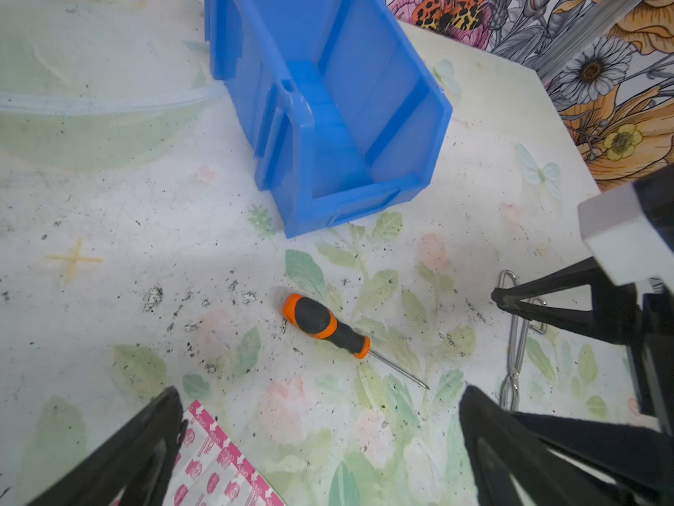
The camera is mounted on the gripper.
> Looking at this photo, is the screwdriver at (324, 326) farther from the camera than the bin at (392, 110)? Format: JSON
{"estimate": false}
> Less than 28 cm from the camera: is that where the spot at pixel (485, 152) is? Format: JSON
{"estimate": false}
> What distance separates the spot at pixel (504, 352) from the camera? Measure in centimetres. Roughly is fine. Format: JSON
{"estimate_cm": 32}
> Of the spot at pixel (189, 439) and the spot at pixel (150, 453), which is a longer way from the camera? Format: JSON
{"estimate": "spot at pixel (189, 439)"}
> What depth would a depth sensor at the camera report for the spot at pixel (608, 17)? Measure in centimetres. Roughly is fine. Format: JSON
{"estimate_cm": 59}
> what depth is the spot at pixel (597, 396) at
Measure in centimetres. Roughly is fine. Format: JSON
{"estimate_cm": 36}
> Find the real distance, not the image one, between the screwdriver at (324, 326) and the bin at (392, 110). Measure in centimetres. Roughly is fine. Format: JSON
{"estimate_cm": 21}
